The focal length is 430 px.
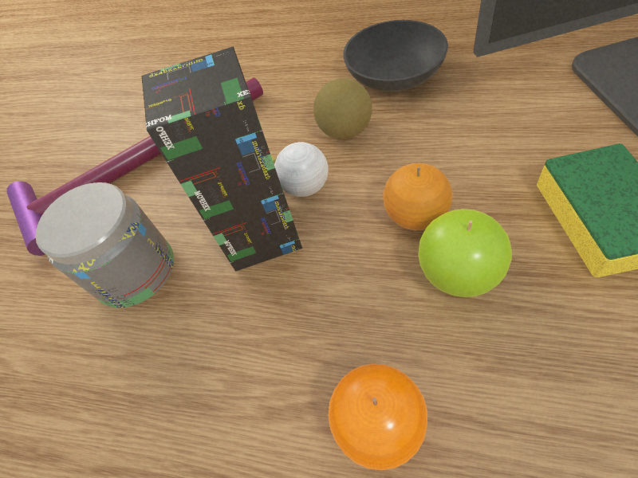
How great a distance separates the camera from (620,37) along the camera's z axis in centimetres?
53.4

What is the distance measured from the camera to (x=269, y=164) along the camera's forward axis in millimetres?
328

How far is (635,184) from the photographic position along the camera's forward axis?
36.8cm

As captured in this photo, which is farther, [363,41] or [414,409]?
[363,41]

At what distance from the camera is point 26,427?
367 mm

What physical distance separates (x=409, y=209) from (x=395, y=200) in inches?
0.60

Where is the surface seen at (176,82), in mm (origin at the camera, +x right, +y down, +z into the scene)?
(-99, -109, 299)

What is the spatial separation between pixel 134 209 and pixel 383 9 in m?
0.498

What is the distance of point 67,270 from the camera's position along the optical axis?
35.9cm

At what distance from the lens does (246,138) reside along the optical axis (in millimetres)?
303

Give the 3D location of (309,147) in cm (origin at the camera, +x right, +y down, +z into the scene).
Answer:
(-0.9, -9.2, 43.1)

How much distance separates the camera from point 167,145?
0.945ft

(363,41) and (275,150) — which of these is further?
(363,41)

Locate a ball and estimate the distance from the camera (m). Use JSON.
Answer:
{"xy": [342, 108], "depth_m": 0.454}

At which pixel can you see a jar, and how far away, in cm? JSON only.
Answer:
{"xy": [105, 244], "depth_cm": 35.1}

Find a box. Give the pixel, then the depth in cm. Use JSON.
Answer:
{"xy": [220, 155], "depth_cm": 30.8}

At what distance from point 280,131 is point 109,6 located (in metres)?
0.534

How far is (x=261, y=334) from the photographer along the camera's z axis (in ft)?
1.255

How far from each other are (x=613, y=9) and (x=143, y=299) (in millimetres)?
501

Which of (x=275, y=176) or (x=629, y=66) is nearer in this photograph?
(x=275, y=176)

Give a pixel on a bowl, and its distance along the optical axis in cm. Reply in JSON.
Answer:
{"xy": [395, 54], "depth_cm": 57.5}
